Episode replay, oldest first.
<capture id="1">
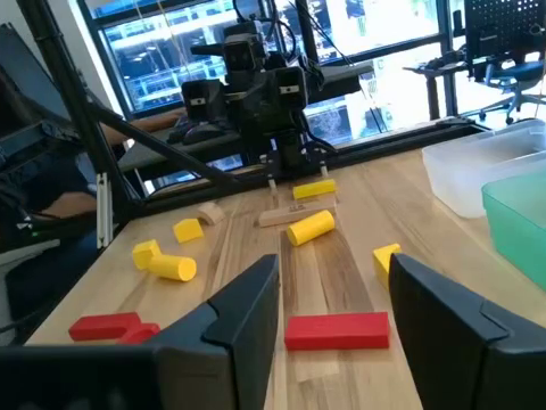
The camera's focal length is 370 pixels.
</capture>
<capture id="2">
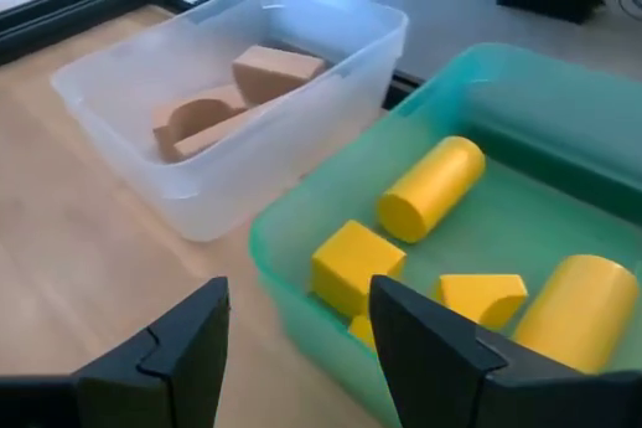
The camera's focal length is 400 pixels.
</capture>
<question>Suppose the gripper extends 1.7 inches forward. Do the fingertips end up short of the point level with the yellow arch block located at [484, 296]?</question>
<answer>Nope.</answer>
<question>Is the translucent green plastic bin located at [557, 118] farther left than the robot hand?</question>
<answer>Nope.</answer>
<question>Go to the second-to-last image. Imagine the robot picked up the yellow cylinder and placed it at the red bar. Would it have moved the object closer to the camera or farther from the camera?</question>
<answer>Closer.</answer>
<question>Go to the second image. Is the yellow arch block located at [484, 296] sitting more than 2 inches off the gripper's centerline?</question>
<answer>Yep.</answer>
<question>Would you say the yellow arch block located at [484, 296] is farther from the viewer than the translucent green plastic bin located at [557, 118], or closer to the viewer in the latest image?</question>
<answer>Closer.</answer>
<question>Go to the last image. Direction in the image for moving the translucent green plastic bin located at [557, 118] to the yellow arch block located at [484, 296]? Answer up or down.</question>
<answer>Down.</answer>
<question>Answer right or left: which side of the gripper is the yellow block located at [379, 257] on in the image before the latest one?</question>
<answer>Right.</answer>
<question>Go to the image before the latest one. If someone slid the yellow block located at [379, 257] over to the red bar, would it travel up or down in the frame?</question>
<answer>Down.</answer>
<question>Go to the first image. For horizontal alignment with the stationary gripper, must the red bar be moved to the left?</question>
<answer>Yep.</answer>
